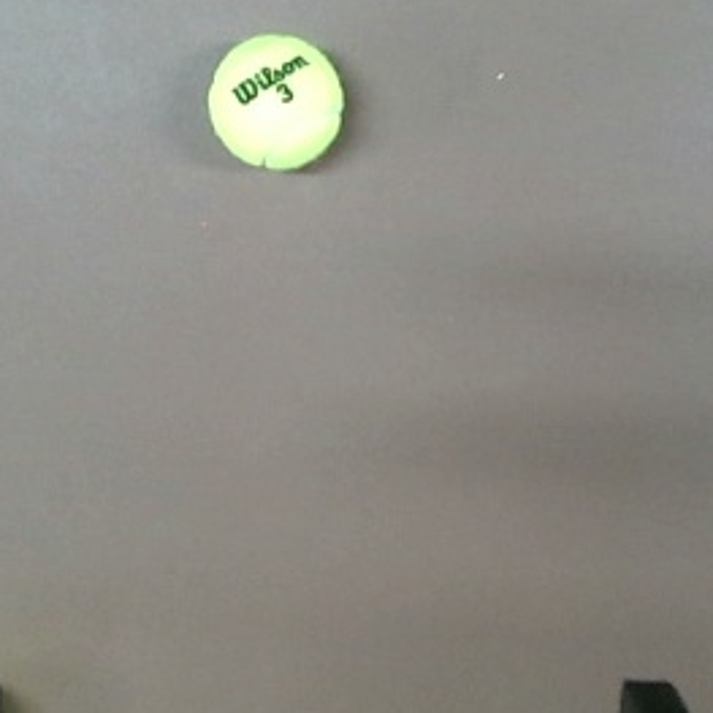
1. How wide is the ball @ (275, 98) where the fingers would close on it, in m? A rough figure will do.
0.07
